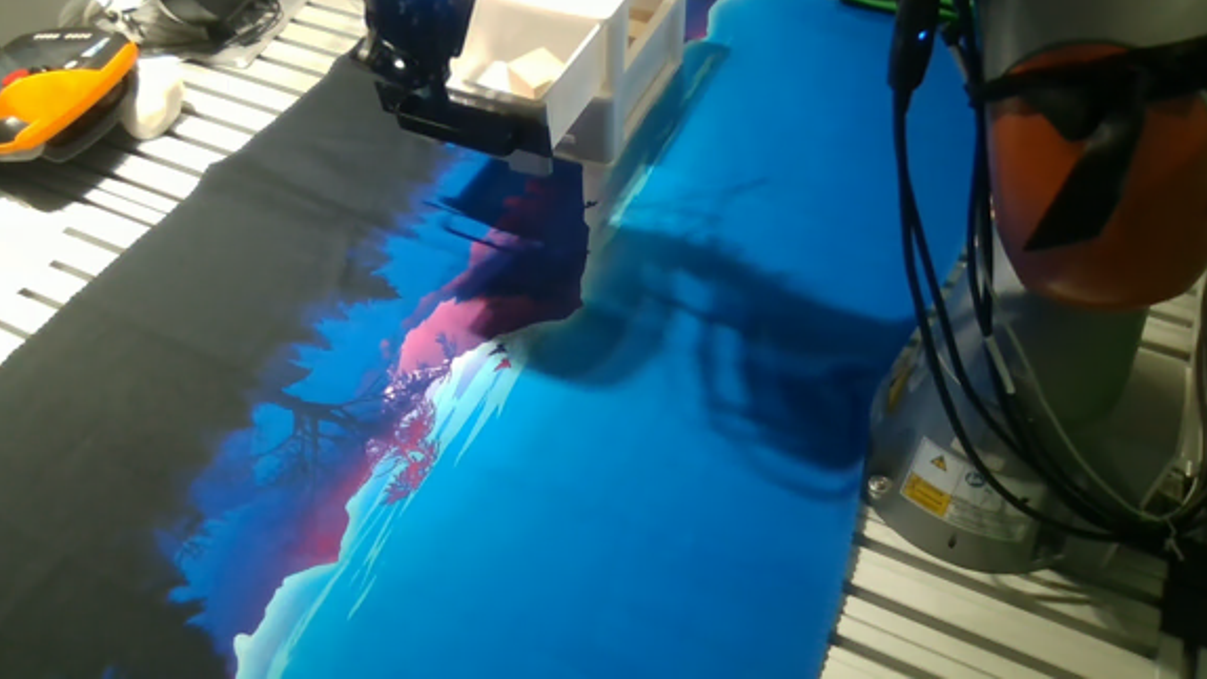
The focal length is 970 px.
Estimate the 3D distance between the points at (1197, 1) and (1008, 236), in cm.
13.9
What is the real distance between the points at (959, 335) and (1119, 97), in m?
0.254
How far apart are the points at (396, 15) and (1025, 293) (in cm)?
48.6
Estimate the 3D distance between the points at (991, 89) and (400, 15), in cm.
43.6
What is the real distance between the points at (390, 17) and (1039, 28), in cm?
45.8
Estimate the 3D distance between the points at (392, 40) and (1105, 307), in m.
0.527
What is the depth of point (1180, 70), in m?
0.447
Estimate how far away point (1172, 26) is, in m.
0.443
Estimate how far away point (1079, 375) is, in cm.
64.0
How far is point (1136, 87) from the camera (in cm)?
45.5
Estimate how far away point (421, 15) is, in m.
0.763
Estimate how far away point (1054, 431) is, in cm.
64.8
